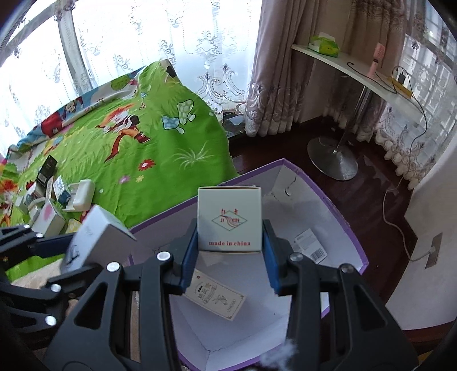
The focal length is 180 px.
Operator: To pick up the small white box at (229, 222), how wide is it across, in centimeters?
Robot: 3.9 cm
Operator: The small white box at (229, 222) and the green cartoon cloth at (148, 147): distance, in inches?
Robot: 11.8 in
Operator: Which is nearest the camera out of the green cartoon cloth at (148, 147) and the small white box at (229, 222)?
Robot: the small white box
